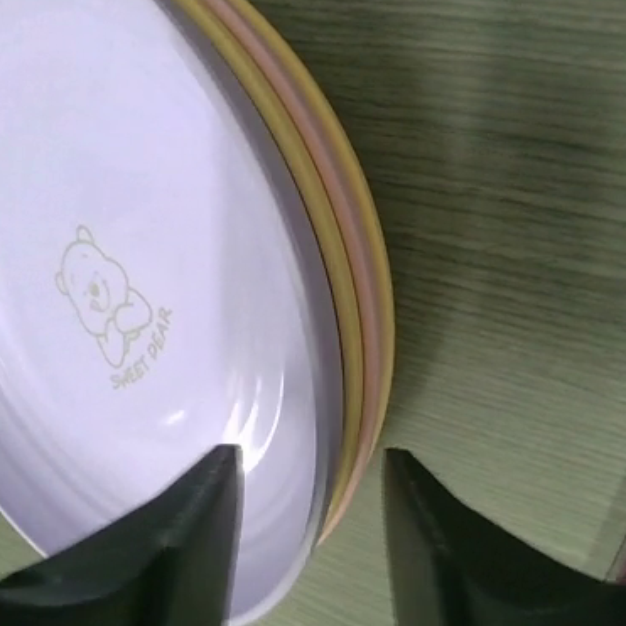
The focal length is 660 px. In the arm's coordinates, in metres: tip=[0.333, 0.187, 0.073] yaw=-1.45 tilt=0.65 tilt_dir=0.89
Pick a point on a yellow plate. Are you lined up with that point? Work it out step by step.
Yellow plate: at (242, 64)
Spot straight below the gripper: (404, 366)
Offset right in the picture ≈ -0.011 m
Offset up in the picture ≈ 0.080 m
Picture right, in the arm's axes = (cos(yaw), sin(yaw)) = (cos(-1.45), sin(-1.45)) = (0.121, -0.993)
Picture up, in the arm's axes = (-sin(yaw), cos(yaw)) = (0.993, 0.121)
Move = offset right · picture right + offset up · picture up = -0.011 · (0.121, -0.993) + 0.080 · (0.993, 0.121) = (0.078, 0.021) m
Target = tip + move = (0.333, 0.187) + (0.078, 0.021) = (0.411, 0.208) m
Length of the move = √(0.078² + 0.021²) = 0.081 m
Lined up (within 0.02 m)? 0.081 ≥ 0.02, so no
